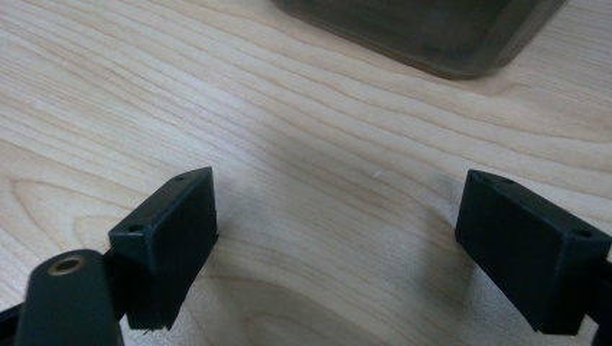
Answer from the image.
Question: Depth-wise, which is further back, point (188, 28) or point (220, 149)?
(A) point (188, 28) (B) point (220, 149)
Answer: (A)

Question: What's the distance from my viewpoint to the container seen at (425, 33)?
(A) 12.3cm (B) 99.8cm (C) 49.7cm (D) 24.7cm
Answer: (A)

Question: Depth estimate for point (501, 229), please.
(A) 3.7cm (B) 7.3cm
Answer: (B)

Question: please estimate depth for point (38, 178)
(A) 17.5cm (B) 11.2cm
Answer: (B)

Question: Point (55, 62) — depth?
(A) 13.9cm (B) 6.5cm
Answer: (A)

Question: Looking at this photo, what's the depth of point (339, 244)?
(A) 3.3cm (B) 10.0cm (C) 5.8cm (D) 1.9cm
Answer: (B)

